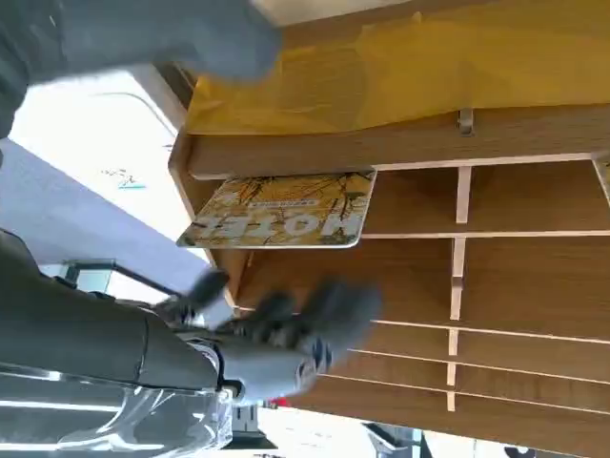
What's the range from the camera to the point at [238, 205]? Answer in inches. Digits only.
5
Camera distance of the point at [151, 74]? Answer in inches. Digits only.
7
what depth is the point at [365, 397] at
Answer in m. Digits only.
0.24
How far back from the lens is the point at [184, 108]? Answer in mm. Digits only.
191
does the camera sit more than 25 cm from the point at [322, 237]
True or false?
false
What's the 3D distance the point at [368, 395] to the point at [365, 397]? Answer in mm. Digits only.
2
